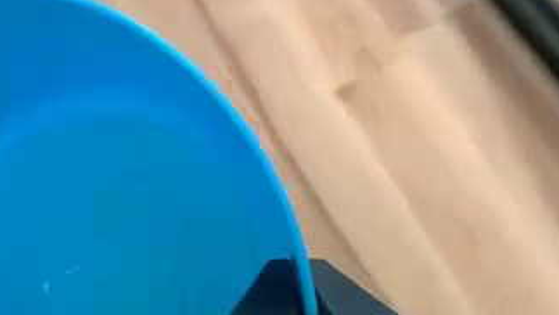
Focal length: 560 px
The spot at (243, 210) appears at a camera distance of 0.137 metres.
The range from the camera to the spot at (154, 205) is 0.142 metres.
The spot at (374, 291) appears at a camera distance of 0.268 metres.
A string stretched from the spot at (507, 80) to the spot at (478, 106) would measure 0.021 metres.
From where the picture was taken, the spot at (478, 106) is about 0.296 metres away.
